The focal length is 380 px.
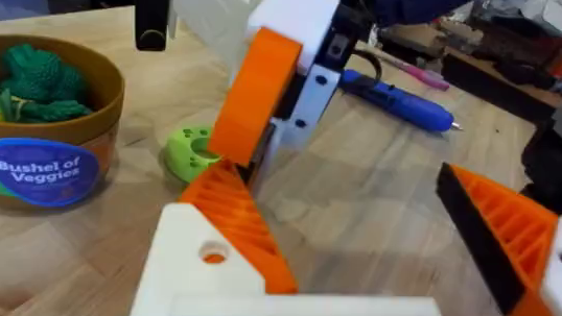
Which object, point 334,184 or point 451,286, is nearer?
point 451,286

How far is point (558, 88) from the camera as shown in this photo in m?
1.85

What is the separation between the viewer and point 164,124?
0.46m

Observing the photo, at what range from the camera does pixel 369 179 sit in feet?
1.63

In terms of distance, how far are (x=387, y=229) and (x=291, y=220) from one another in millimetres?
114

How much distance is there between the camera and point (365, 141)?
577mm

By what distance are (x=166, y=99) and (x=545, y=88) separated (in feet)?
6.38

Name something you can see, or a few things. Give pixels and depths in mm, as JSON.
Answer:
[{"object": "white holder", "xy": [205, 276], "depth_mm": 92}]

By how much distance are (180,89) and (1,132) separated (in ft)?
0.99

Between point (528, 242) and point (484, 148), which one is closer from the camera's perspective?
point (528, 242)

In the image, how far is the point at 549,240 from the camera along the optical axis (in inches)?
4.65

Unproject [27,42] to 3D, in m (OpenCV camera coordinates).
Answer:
(-0.225, -0.103, 0.329)

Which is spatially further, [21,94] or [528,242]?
[21,94]

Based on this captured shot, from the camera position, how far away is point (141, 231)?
324 mm

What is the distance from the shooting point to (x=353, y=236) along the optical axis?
0.40m

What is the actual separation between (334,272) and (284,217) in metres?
0.07

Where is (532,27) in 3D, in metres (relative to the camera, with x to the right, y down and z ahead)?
(1.228, -0.639, 1.932)

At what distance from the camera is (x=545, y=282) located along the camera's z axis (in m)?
0.10
